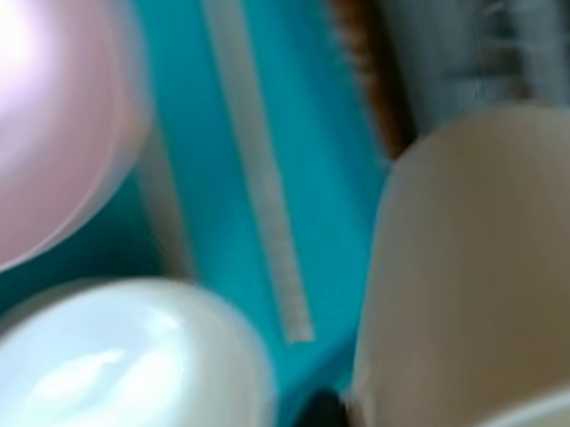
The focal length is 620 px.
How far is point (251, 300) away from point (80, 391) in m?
0.08

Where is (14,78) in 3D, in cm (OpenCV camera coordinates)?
(-9.2, -4.7, 22.2)

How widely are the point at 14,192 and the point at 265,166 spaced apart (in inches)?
4.19

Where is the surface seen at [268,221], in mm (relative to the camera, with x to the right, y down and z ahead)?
(-7, 3, 290)

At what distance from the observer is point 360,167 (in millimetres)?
311

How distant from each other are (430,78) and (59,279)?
0.591 ft

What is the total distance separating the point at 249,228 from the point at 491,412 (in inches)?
9.01

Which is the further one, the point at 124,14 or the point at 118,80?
the point at 124,14

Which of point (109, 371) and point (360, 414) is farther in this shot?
point (109, 371)

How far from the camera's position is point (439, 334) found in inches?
2.95

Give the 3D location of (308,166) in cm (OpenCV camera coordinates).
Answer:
(1.2, -2.3, 29.5)

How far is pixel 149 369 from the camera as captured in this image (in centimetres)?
27.2

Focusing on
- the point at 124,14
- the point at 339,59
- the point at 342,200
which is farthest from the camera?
the point at 342,200

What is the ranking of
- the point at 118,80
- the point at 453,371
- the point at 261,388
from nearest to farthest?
the point at 453,371, the point at 118,80, the point at 261,388

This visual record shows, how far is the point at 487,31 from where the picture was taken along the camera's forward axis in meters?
0.29

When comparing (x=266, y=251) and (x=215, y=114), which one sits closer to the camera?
(x=215, y=114)

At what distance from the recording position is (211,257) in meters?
0.28

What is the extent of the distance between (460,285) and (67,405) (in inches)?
8.55

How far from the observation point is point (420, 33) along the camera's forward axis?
27.3 centimetres

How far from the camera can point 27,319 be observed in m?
0.24

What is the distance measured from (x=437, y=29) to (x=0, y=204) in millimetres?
191

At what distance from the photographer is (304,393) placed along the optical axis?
12.72 inches

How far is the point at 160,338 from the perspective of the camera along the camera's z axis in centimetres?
27.1
